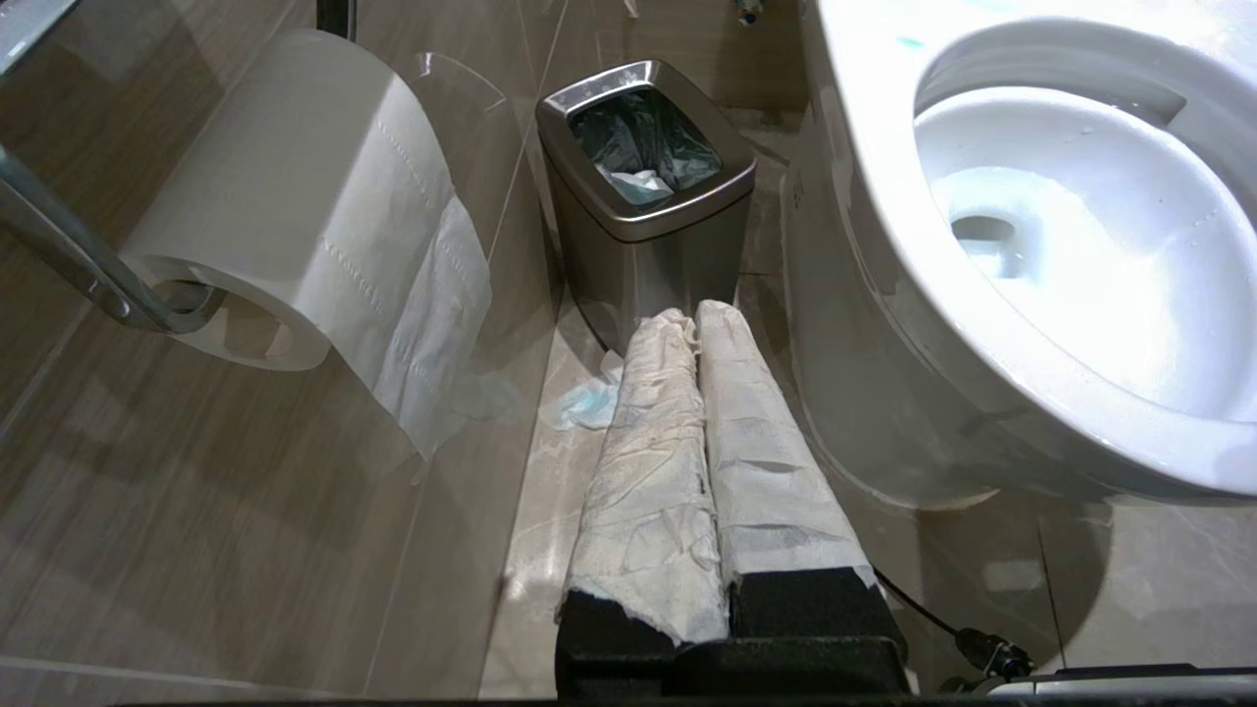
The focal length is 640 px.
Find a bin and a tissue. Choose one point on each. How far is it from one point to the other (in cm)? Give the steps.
Bin: at (652, 253), depth ≈ 66.0 cm
Tissue: at (307, 214), depth ≈ 20.1 cm
Gap in the image plane ≈ 14.2 cm
Depth gap = 66.0 − 20.1 = 45.9 cm
Distance = √(gap in the image plane² + depth gap²) = √(14.2² + 45.9²) = 48.0 cm
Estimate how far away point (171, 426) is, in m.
0.26
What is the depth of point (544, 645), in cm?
69.2
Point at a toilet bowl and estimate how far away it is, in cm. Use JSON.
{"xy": [1018, 190], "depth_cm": 65.2}
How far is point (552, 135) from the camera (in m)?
0.68
